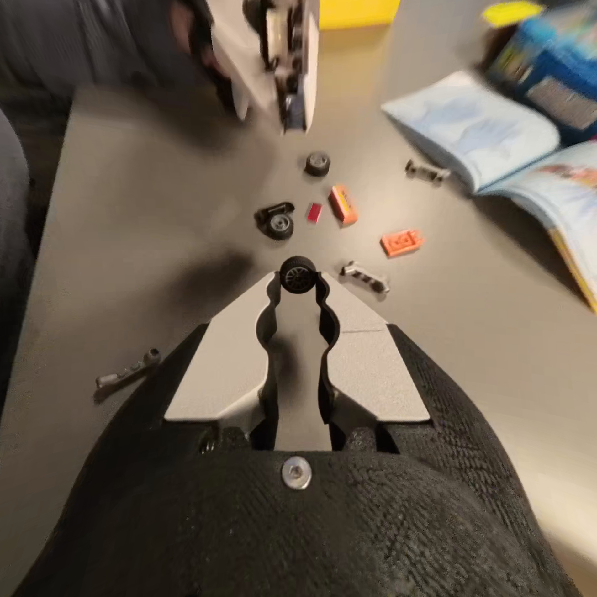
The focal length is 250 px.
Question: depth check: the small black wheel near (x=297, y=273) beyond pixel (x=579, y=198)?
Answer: no

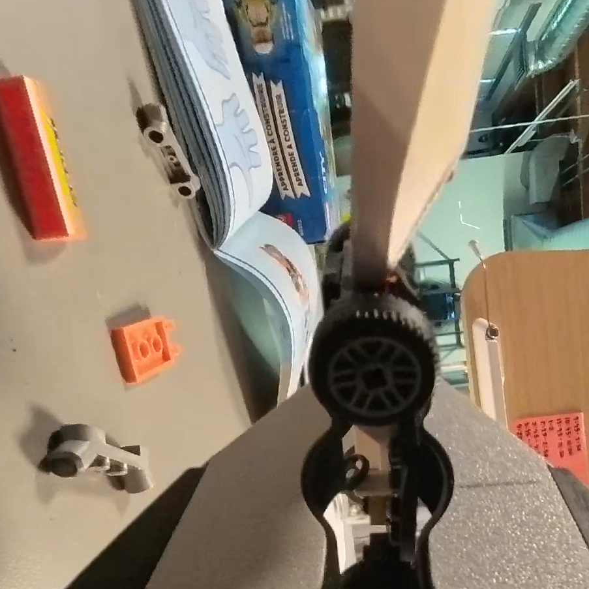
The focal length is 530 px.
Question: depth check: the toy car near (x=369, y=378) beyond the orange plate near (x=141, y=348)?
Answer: no

